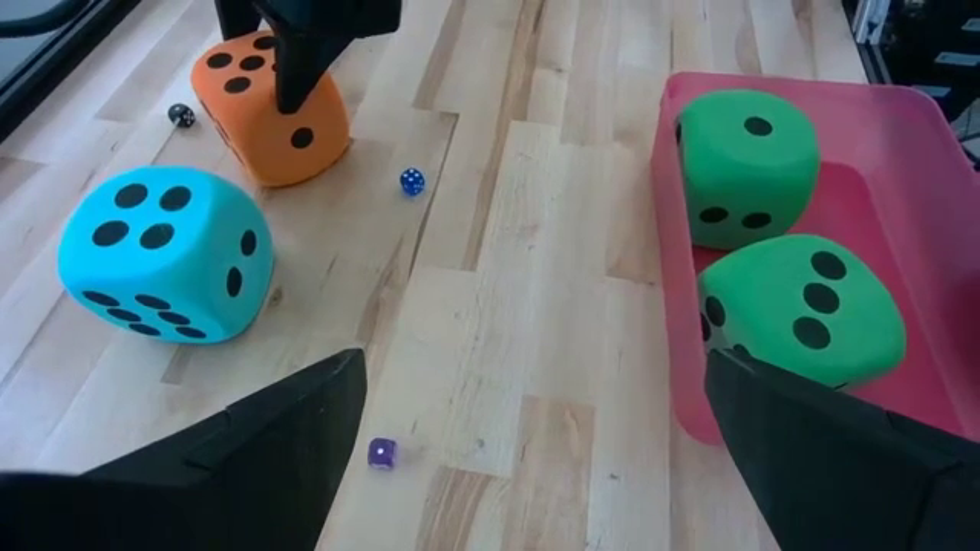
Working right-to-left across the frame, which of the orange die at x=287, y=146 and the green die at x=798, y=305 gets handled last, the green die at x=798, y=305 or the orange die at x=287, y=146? the orange die
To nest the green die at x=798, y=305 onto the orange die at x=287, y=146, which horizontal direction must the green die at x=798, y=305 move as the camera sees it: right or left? left
